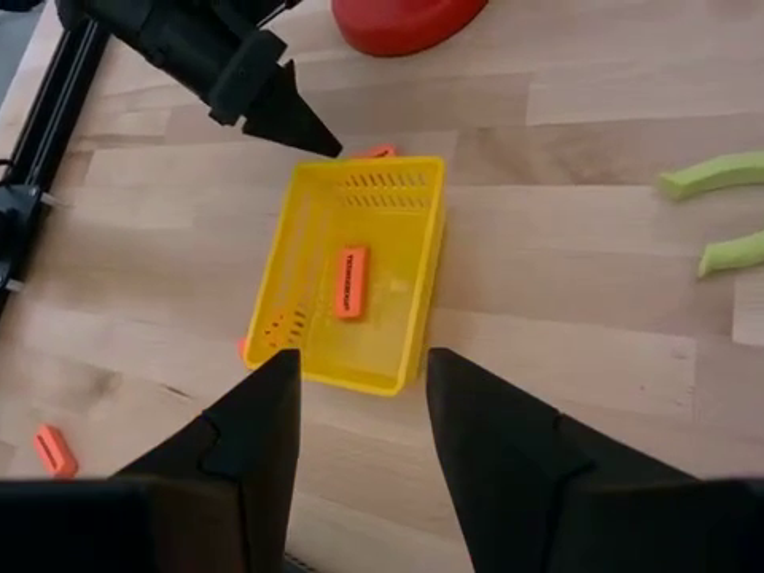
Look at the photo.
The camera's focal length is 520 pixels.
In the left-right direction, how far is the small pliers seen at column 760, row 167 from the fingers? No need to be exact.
About 229 millimeters to the right, I think.
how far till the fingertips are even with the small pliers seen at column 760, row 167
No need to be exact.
190 millimeters forward.
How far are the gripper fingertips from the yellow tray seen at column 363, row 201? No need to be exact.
That's about 290 millimeters.
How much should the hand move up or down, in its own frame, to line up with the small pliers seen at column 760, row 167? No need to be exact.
Estimate: 16 millimeters up.
